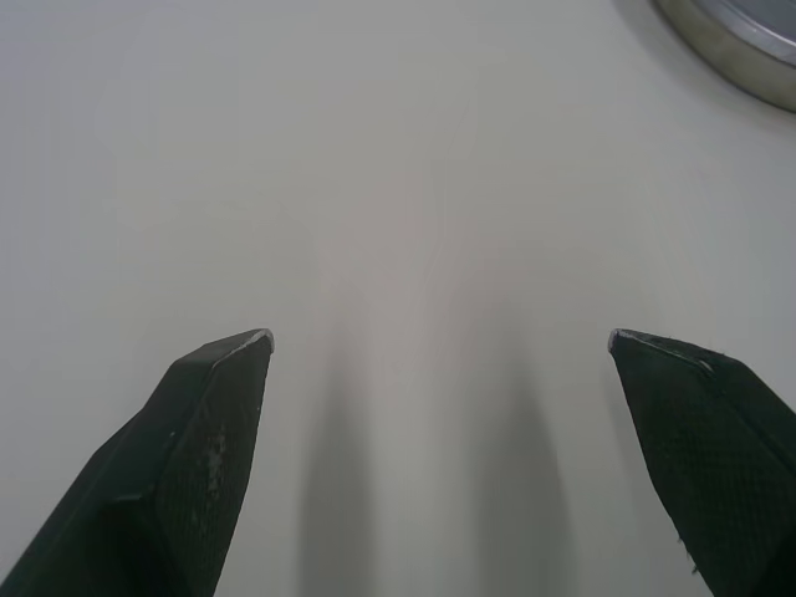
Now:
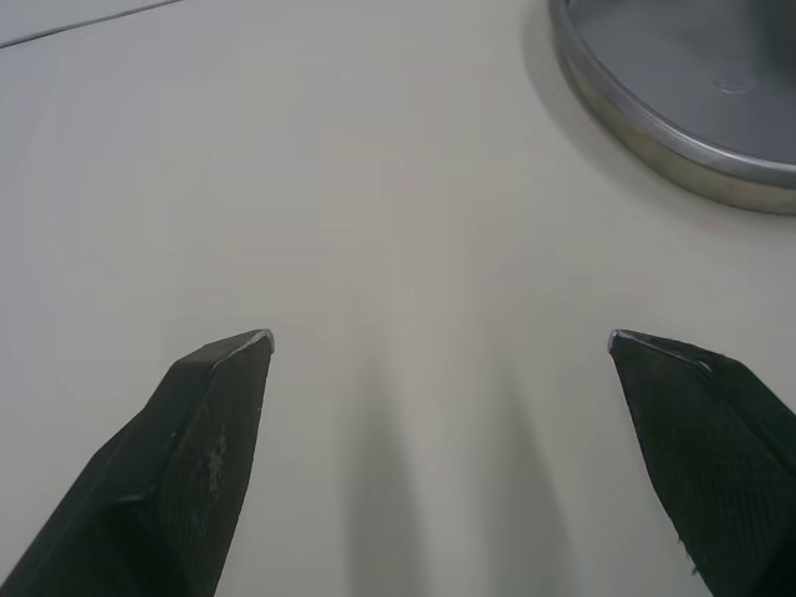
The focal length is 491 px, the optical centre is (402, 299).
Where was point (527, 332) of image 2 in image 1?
[579, 197]
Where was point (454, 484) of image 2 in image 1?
[496, 324]
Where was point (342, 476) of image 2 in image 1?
[385, 308]
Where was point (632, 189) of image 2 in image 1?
[695, 78]
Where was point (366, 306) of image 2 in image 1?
[418, 160]
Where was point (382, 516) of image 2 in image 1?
[423, 347]
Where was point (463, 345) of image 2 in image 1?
[513, 203]
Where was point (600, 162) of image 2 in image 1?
[665, 50]
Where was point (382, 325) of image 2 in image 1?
[433, 178]
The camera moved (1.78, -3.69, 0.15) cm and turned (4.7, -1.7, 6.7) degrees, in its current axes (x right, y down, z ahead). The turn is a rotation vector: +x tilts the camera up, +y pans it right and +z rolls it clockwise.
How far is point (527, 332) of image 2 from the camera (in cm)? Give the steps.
Match in image 1: (579, 197)
Lens distortion: small
Corrected for the turn = (579, 197) rotated by (-4.7, 1.7, -6.7) degrees = (582, 217)
Parallax in y = 217 - 332 = -115 px
Pixels from centre = 217 - 299 = -82 px
Depth = (focal length × move down - pixels from centre × move ahead) / parallax = (491 × (-3.69) - (-82) × 0.15) / (-115) = (-1811.79 - (-12.3)) / (-115) = -1799.49 / (-115) = 15.6 cm
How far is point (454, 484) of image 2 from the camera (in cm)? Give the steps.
Match in image 1: (496, 324)
Lens distortion: small
Corrected for the turn = (496, 324) rotated by (-4.7, 1.7, -6.7) degrees = (517, 353)
Parallax in y = 353 - 484 = -131 px
Pixels from centre = 353 - 299 = 54 px
Depth = (focal length × move down - pixels from centre × move ahead) / parallax = (491 × (-3.69) - 54 × 0.15) / (-131) = (-1811.79 - 8.1) / (-131) = -1819.89 / (-131) = 13.9 cm
